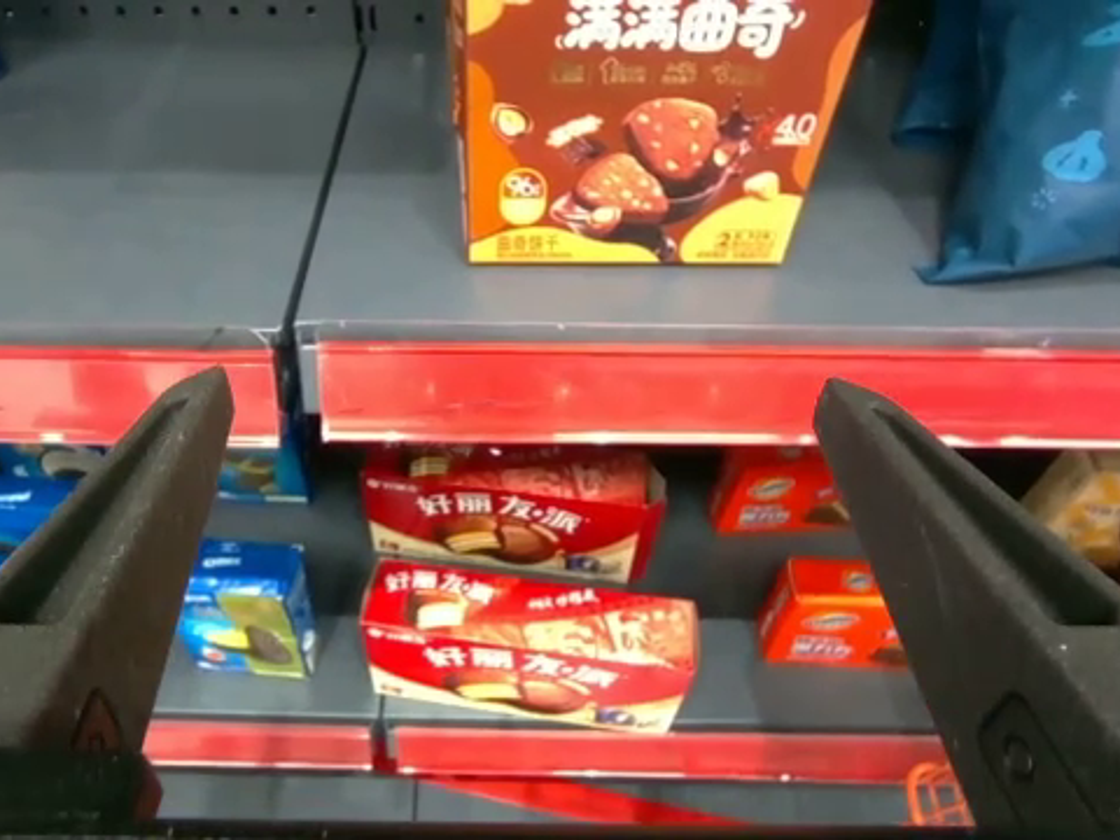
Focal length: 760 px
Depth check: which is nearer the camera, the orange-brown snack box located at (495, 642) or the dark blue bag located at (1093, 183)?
The dark blue bag
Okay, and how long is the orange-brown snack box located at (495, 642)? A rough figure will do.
23 centimeters
